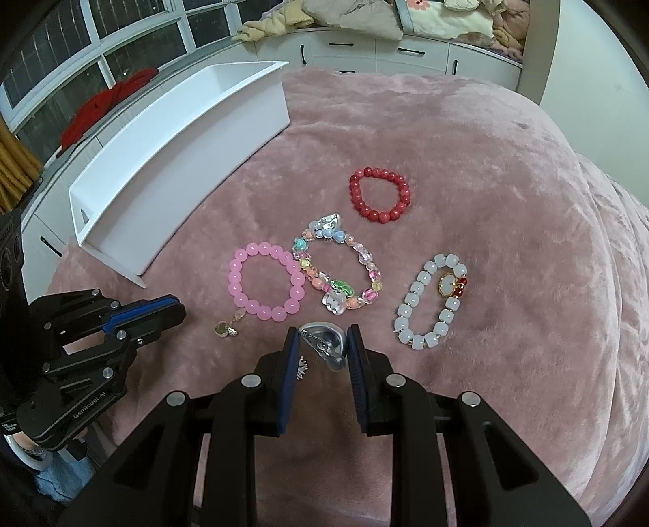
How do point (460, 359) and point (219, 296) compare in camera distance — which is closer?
point (460, 359)

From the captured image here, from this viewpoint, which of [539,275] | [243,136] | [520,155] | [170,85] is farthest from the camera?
[170,85]

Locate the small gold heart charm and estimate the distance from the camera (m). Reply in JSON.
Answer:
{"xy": [226, 329], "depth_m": 0.185}

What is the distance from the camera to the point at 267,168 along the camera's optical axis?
26.6 cm

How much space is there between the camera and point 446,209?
196 mm

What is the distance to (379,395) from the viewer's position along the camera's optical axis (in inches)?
2.97

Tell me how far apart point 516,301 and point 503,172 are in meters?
0.13

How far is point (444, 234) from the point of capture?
19.0 cm

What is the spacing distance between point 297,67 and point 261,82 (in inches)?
50.16

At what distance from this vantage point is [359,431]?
0.14m

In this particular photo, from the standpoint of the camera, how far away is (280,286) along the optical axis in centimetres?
20.7

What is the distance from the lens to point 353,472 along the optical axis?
0.12m

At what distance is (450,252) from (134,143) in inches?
16.38

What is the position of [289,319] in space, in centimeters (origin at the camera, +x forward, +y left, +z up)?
(19.3, 2.8, -3.9)

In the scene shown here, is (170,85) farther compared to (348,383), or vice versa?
(170,85)

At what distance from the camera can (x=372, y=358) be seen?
96 millimetres

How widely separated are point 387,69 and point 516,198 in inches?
48.68

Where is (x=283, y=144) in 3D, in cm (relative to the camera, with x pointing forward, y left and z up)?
(28.3, 5.1, 15.7)
